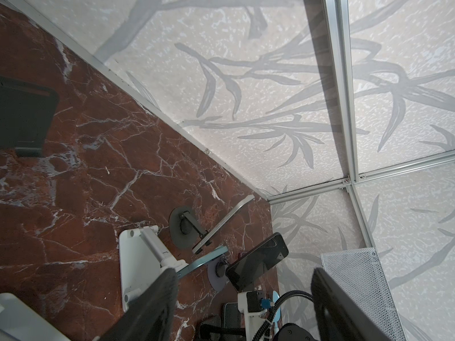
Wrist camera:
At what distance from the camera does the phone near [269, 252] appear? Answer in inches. 17
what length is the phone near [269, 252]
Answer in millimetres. 146
